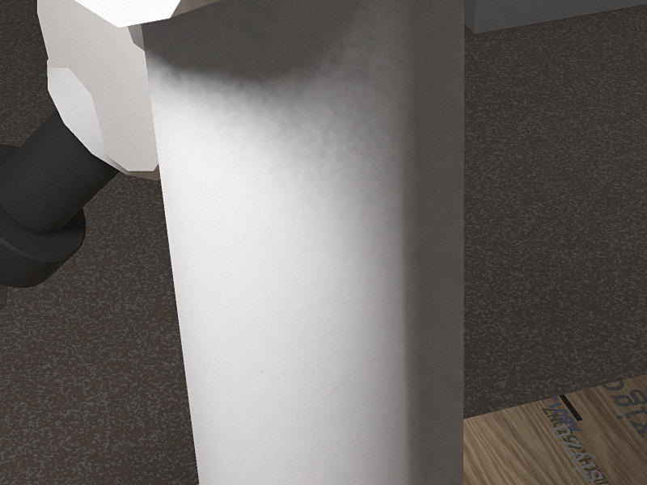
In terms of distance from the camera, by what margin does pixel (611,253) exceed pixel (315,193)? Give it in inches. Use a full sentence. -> Relative to the camera, pixel (611,253) is deeper than pixel (315,193) by 80.2 in.
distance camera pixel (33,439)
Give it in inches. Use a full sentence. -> The depth of pixel (33,439) is 80.1 in.
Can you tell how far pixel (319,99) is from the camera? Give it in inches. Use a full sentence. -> The distance between the lens and pixel (319,99) is 13.0 in.
